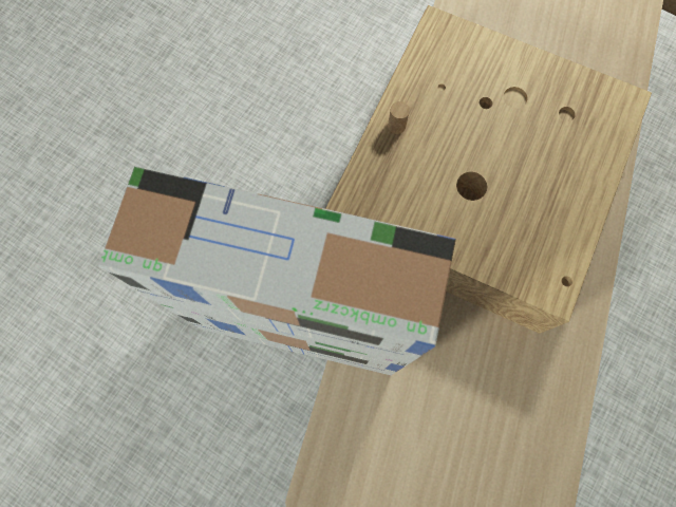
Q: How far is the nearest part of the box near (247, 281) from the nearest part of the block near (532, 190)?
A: 3.4 cm.
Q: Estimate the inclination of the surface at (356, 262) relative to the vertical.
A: 90 degrees.
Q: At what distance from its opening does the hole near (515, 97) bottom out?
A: 0.4 cm.
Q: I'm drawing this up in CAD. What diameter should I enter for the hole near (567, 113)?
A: 1.4 cm.
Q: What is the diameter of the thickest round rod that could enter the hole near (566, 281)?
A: 0.9 cm.
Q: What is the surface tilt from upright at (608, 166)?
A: 90 degrees.
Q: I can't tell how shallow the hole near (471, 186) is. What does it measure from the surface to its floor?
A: 3.5 cm.
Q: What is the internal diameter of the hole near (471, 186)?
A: 2.5 cm.
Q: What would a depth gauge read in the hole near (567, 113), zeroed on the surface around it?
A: 0.5 cm.
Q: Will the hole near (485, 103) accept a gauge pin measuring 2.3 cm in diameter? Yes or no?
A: No.
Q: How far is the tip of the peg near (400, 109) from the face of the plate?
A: 2.6 cm.
